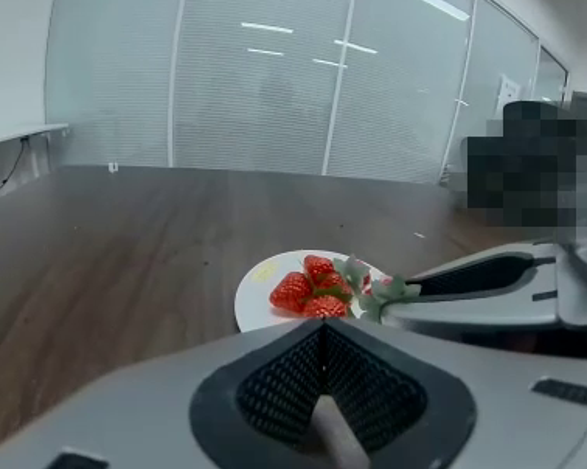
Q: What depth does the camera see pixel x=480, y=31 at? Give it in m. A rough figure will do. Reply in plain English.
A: Relative to the camera, pixel x=480, y=31 sits at a depth of 1.1 metres.
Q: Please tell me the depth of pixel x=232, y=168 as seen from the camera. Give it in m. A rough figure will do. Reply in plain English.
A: Pixel x=232, y=168 lies at roughly 1.6 metres from the camera.
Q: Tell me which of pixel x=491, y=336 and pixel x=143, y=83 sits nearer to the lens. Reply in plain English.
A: Of pixel x=491, y=336 and pixel x=143, y=83, the lower depth value goes to pixel x=491, y=336.
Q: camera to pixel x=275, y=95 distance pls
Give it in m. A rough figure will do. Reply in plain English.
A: Measured from the camera, pixel x=275, y=95 is 1.4 metres away.
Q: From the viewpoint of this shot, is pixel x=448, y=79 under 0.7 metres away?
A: No.
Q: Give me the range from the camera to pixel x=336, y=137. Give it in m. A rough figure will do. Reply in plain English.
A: The z-distance from the camera to pixel x=336, y=137 is 1.5 metres.
